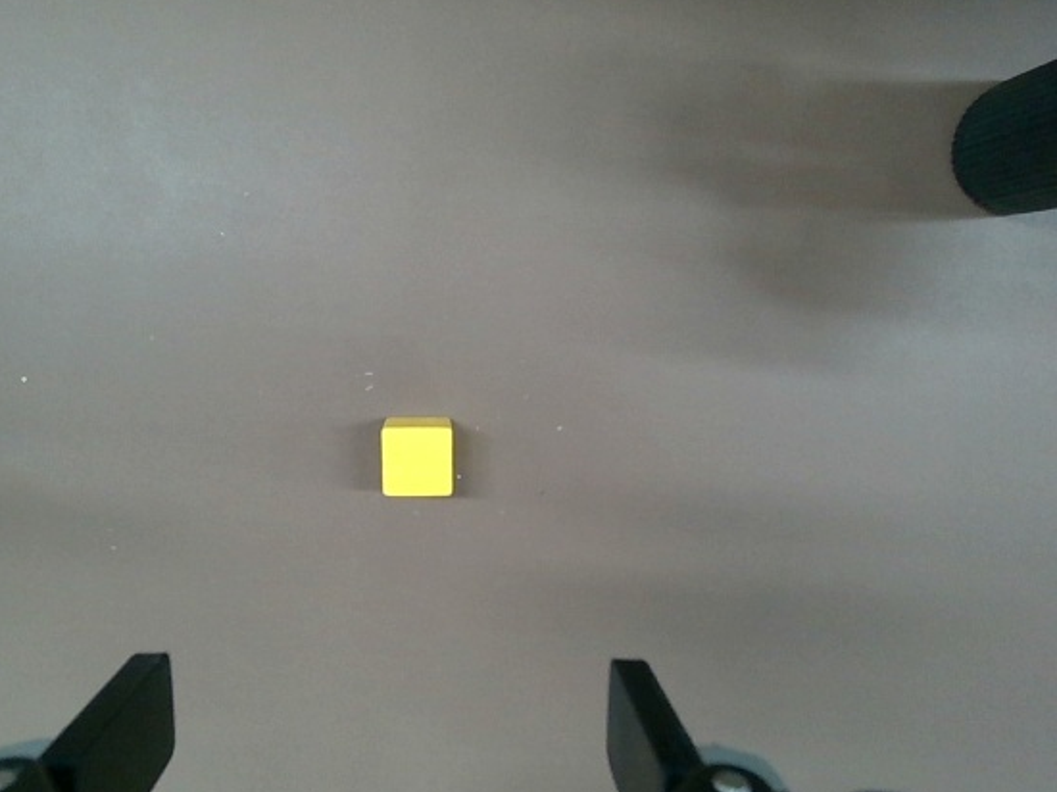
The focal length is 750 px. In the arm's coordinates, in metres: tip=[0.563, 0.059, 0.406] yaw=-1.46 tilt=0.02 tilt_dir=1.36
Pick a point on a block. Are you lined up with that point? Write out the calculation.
Block: pixel (417, 443)
Spot straight below the gripper: (436, 435)
Error right in the image ≈ -0.013 m
Error up in the image ≈ -0.006 m
Image right, in the arm's axes = (cos(yaw), sin(yaw)) = (cos(-1.46), sin(-1.46)) = (0.111, -0.994)
Image up, in the arm's axes = (-sin(yaw), cos(yaw)) = (0.994, 0.111)
Move = error right × image right + error up × image up = -0.013 × (0.111, -0.994) + (-0.006) × (0.994, 0.111) = (-0.007, 0.012) m
Target = tip + move = (0.563, 0.059) + (-0.007, 0.012) = (0.556, 0.071) m
Distance to move = √((-0.007)² + 0.012²) = 0.014 m
Lined up (within 0.02 m)? 0.014 < 0.02, so yes
